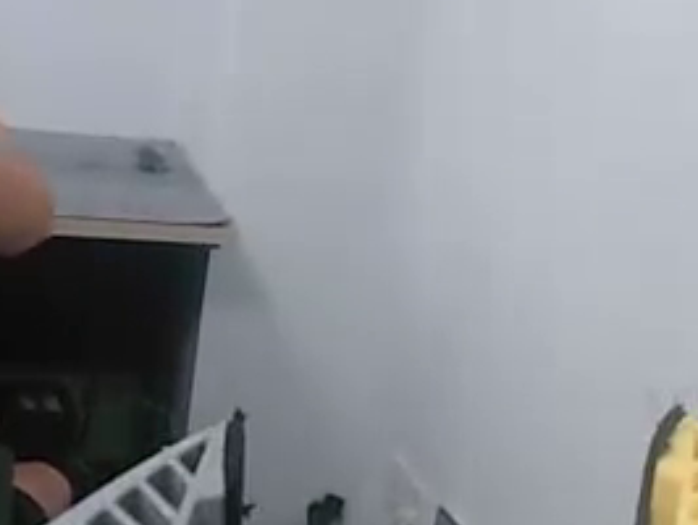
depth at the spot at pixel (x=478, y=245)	148.8 centimeters
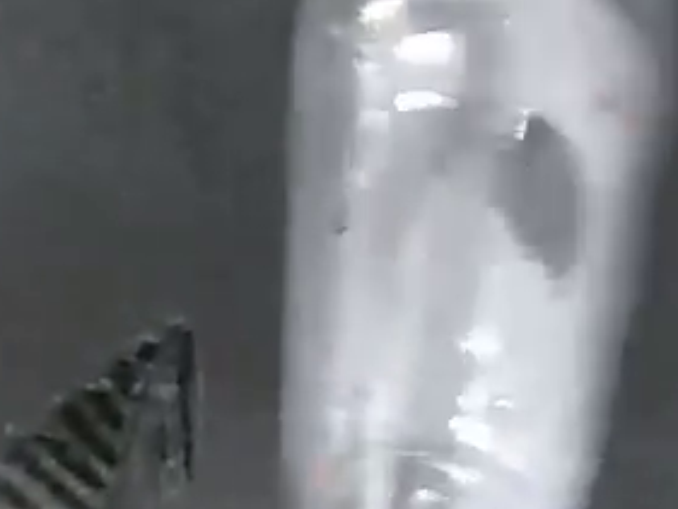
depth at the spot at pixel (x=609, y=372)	17.3 centimeters
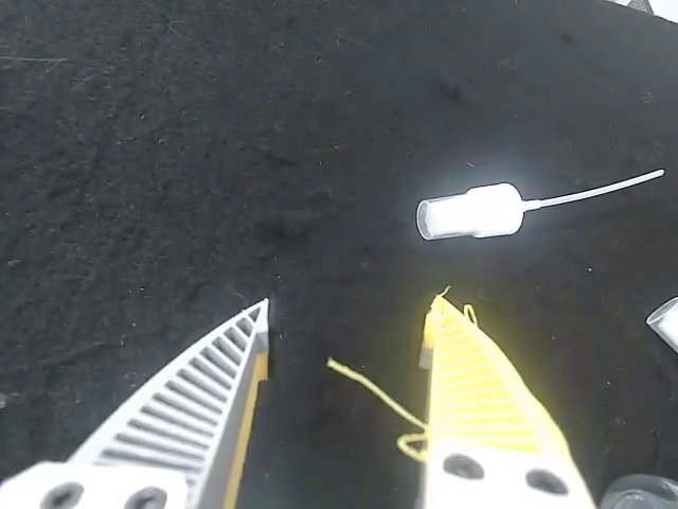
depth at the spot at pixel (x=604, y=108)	31.0 centimeters
